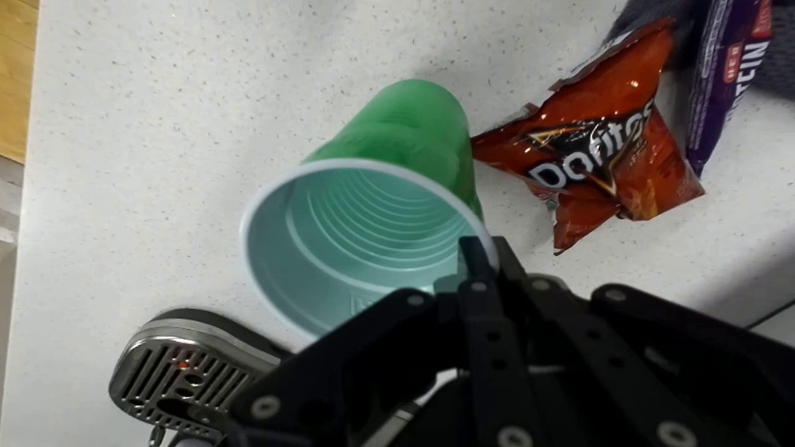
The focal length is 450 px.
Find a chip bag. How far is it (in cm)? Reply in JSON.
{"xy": [589, 149], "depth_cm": 25.1}
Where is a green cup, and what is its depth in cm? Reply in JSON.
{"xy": [354, 225], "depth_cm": 22.0}
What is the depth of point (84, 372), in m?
0.542
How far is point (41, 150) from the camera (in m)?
0.349
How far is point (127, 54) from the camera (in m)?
0.300
